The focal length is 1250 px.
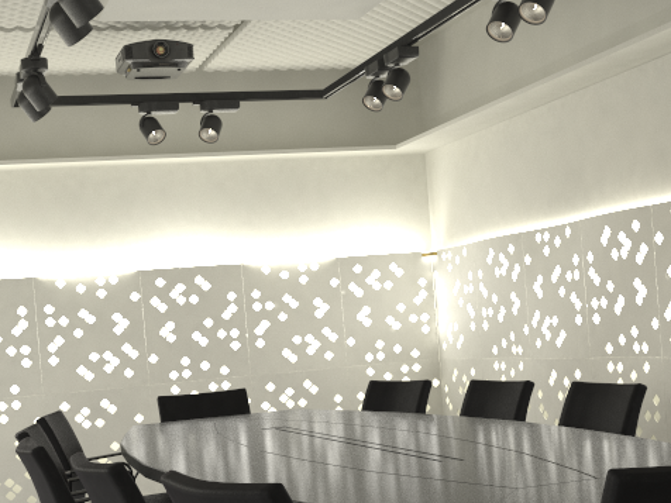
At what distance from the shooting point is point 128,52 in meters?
5.80

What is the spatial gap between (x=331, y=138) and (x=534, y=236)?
67.8 inches

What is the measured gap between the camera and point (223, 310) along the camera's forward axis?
7193mm

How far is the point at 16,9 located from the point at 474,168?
9.14 feet

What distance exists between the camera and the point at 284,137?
24.8 ft

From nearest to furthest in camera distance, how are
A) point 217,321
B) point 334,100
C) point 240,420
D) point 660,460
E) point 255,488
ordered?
point 255,488 < point 660,460 < point 240,420 < point 217,321 < point 334,100

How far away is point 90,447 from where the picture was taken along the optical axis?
689 cm

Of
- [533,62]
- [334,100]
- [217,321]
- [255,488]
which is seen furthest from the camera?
[334,100]

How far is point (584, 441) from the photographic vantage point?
3.22 meters

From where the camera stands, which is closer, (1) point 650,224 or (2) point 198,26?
(1) point 650,224

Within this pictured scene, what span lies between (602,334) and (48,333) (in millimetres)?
3014

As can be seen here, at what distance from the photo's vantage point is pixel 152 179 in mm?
7271

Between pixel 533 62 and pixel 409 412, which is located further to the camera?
pixel 533 62

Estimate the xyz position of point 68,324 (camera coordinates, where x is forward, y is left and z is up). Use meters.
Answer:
(6.91, 1.49, -0.41)

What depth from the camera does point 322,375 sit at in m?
7.33

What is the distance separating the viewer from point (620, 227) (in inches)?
220

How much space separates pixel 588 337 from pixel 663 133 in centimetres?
106

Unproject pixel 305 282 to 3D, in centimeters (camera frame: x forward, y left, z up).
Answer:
(752, 18, -19)

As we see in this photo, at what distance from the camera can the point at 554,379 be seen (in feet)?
20.4

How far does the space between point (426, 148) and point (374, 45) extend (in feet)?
3.08

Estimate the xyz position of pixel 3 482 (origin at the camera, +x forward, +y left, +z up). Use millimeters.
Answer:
(6710, 1818, -1263)

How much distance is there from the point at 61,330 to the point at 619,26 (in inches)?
132

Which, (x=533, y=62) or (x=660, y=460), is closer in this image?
(x=660, y=460)
